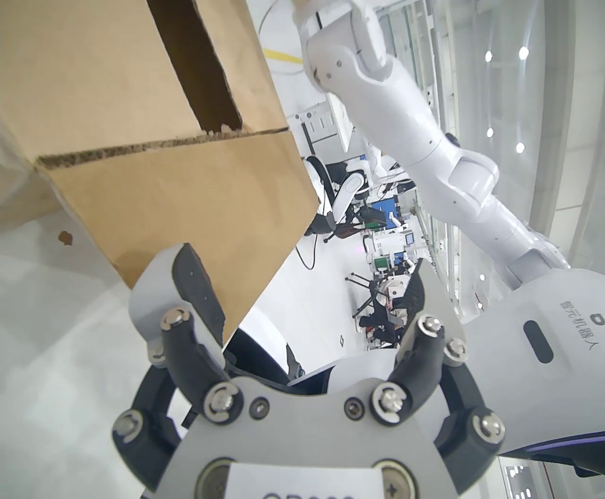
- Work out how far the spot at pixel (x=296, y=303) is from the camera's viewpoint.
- 2092 mm, roughly.
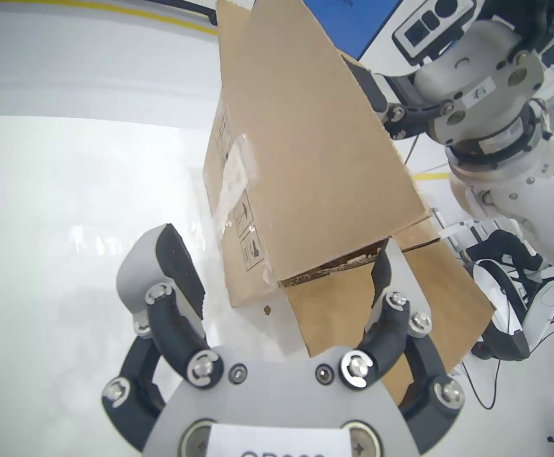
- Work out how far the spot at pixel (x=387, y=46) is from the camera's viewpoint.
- 2399 mm, roughly.
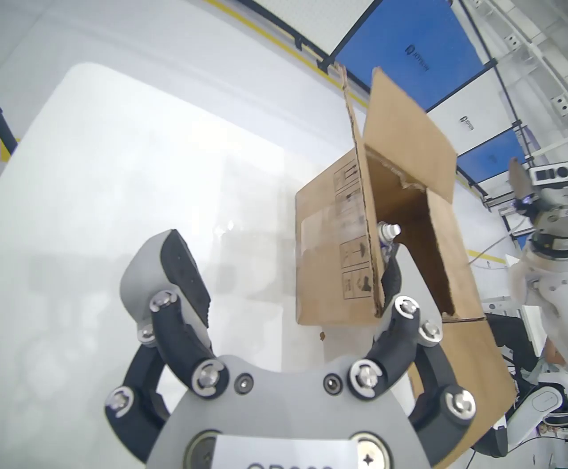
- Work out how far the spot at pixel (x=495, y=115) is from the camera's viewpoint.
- 2518 mm, roughly.
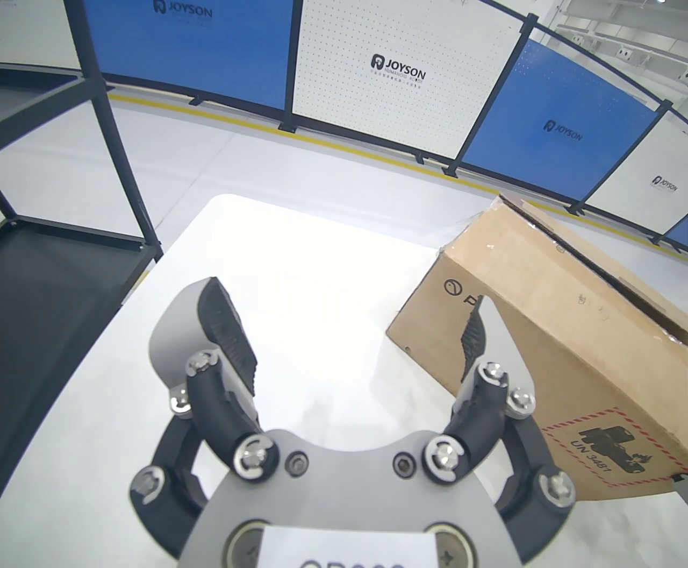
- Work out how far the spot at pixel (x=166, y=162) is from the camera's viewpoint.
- 1434 mm, roughly.
